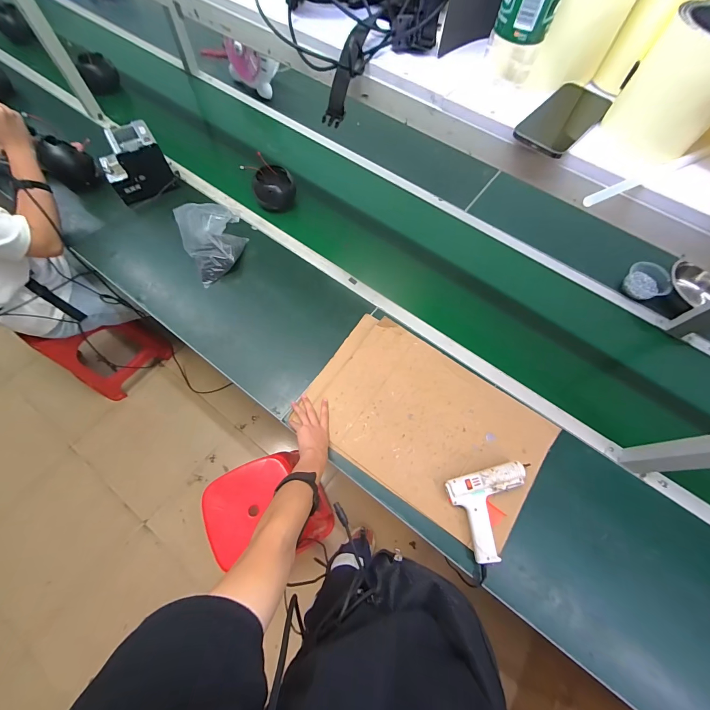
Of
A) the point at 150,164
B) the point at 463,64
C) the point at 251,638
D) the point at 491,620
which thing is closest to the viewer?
the point at 251,638

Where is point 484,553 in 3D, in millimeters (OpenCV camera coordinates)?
(252, 387, 611)

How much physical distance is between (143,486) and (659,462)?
5.679 ft

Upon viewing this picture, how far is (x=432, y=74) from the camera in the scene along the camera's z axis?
46.2 centimetres

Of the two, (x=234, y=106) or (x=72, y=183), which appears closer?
(x=72, y=183)

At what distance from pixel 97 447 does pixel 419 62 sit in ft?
5.772

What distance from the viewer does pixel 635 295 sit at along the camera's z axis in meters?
0.924

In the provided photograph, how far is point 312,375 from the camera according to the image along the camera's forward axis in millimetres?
791

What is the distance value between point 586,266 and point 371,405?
0.825 meters

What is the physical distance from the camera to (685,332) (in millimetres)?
866

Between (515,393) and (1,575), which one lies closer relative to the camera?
(515,393)

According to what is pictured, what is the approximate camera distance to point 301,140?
49.23 inches

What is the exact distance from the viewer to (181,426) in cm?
145.7

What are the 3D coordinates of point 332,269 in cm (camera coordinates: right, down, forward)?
(-6.6, -25.2, 92.2)

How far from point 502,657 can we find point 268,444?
1.193 m

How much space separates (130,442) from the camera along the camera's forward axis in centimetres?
141.0

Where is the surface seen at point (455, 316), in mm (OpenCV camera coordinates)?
(358, -138, 1116)

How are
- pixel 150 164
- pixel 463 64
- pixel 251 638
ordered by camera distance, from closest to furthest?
pixel 251 638, pixel 463 64, pixel 150 164

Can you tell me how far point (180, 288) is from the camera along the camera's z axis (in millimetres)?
910

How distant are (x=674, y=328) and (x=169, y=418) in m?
1.904

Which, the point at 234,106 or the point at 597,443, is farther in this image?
the point at 234,106

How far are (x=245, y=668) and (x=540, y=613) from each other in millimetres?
642

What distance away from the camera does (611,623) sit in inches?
24.18
